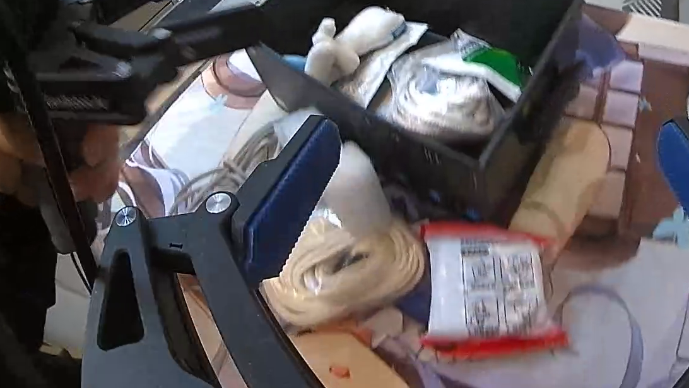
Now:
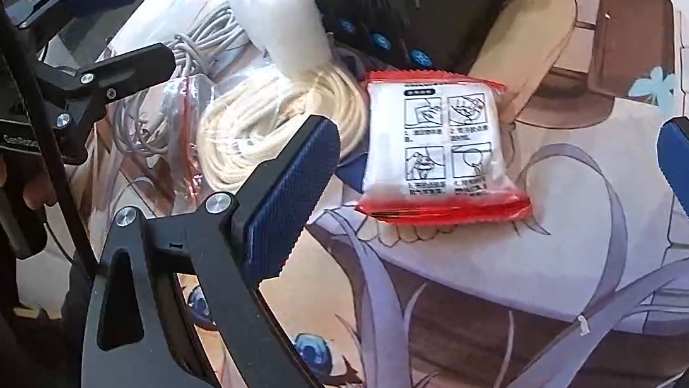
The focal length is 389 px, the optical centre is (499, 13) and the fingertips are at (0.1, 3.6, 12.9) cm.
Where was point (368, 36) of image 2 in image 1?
[421, 187]
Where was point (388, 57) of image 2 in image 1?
[439, 206]
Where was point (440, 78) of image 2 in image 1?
[491, 233]
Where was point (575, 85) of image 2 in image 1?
[606, 228]
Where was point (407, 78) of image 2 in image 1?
[461, 233]
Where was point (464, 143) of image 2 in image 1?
[514, 296]
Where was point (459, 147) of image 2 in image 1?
[510, 299]
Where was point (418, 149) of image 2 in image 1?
[475, 300]
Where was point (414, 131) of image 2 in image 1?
[472, 285]
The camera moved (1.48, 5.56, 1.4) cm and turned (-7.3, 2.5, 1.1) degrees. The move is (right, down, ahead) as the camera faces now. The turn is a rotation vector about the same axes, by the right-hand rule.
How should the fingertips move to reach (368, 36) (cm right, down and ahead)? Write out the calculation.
Match in image 1: (421, 187)
Lens distortion: too large to triangulate
Depth ~ 17.5 cm
Right of the camera ~ -6.2 cm
Down from the camera ~ 1.1 cm
Offset = (right, down, depth) - fingertips = (-6.2, 1.1, 17.5) - (0.1, 3.6, 12.9) = (-6.3, -2.5, 4.6) cm
Between the fingers? no
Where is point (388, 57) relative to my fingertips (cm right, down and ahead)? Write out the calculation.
Match in image 1: (439, 206)
Lens distortion: too large to triangulate
Depth ~ 18.0 cm
Right of the camera ~ -5.3 cm
Down from the camera ~ 2.1 cm
Offset = (right, down, depth) - fingertips = (-5.3, 2.1, 18.0) - (0.1, 3.6, 12.9) = (-5.4, -1.5, 5.1) cm
Between the fingers? no
